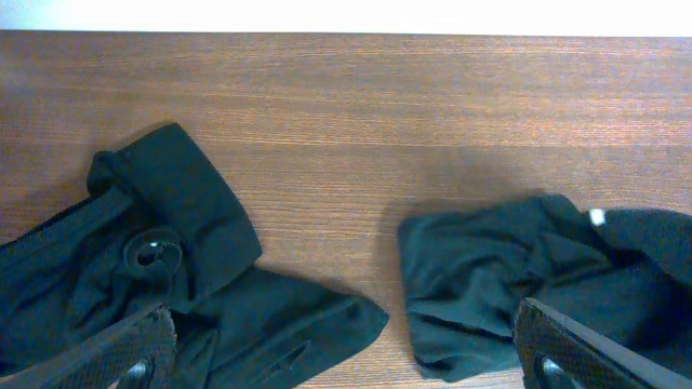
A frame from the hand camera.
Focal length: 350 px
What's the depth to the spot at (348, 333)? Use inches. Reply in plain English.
Depth: 13.3 in.
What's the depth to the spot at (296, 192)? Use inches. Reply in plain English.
Depth: 15.0 in.
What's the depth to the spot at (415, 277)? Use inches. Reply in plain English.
Depth: 13.0 in.
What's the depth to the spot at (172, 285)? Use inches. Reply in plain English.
Depth: 12.0 in.
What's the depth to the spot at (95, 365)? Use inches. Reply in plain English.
Depth: 2.6 in.
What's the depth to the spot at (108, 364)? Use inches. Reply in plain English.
Depth: 2.7 in.
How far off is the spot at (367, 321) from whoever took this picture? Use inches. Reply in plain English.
Roughly 13.4 in.
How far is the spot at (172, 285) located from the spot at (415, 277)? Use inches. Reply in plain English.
roughly 8.6 in
